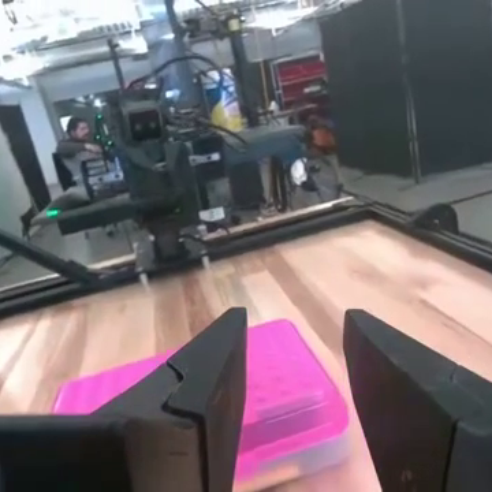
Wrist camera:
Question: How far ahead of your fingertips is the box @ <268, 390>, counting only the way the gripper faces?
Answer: 6 in

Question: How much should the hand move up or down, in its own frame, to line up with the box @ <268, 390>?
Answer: 6 in down

